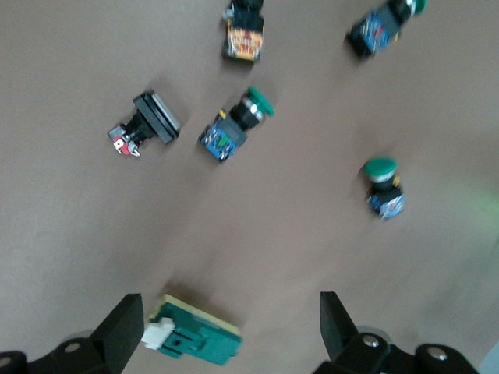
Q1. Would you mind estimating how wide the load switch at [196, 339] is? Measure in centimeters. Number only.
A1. 5.3

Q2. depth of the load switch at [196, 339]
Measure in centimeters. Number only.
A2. 36.5

